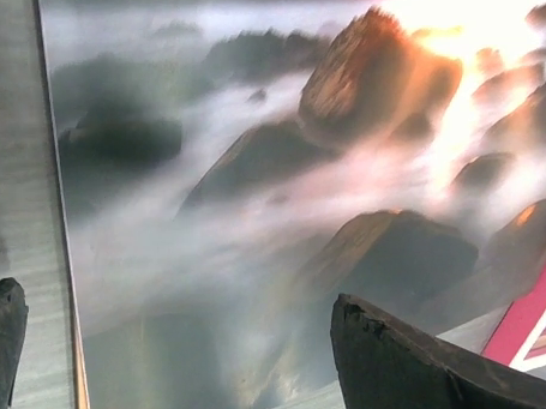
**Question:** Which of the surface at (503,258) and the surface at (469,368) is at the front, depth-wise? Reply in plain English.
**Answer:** I'd say the surface at (469,368).

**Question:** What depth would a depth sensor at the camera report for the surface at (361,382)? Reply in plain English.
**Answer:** Maybe 4.9 inches.

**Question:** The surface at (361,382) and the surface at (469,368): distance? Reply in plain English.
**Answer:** Around 1.5 inches.

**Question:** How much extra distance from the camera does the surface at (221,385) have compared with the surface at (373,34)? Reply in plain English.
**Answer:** Depth difference is 1.9 inches.

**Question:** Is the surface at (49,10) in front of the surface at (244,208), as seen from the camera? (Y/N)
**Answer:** Y

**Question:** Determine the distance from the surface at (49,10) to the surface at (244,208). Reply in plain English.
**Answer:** I get 3.6 inches.

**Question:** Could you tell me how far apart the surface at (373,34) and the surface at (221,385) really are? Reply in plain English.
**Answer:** My estimate is 6.2 inches.

